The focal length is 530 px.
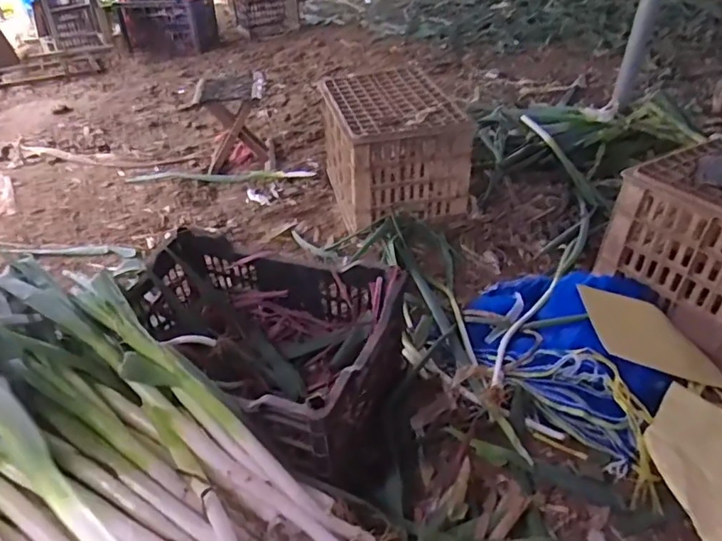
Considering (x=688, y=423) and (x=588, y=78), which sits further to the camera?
(x=588, y=78)

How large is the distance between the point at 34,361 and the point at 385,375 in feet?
1.805

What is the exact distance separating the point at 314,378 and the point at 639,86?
82.28 inches

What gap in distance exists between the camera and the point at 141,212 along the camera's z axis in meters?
1.623

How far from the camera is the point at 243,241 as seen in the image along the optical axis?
4.973 feet

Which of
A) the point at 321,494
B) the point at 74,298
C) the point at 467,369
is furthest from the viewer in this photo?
the point at 467,369

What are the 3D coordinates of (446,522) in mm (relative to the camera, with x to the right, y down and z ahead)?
(126, 374, 793)

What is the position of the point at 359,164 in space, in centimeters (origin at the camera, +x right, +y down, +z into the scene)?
(-0.4, -26.7, 133.8)

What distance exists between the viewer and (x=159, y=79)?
2606 mm

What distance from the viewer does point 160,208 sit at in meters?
1.633

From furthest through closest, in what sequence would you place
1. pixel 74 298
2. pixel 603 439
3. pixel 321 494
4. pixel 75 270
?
pixel 75 270, pixel 603 439, pixel 74 298, pixel 321 494

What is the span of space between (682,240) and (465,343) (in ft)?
1.513

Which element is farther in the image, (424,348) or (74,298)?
(424,348)

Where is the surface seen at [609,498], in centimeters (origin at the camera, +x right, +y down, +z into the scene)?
(39.2, 36.0, 85.7)

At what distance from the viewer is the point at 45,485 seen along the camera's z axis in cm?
52.0

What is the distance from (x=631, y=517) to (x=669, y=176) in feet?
2.108

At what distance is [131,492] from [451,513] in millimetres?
451

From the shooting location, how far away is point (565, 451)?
3.087ft

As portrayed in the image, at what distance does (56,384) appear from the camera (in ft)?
2.297

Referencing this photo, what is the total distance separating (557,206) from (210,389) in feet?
3.811

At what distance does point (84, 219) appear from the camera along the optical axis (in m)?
1.615

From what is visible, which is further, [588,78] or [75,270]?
[588,78]

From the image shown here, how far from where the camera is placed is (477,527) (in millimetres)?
777
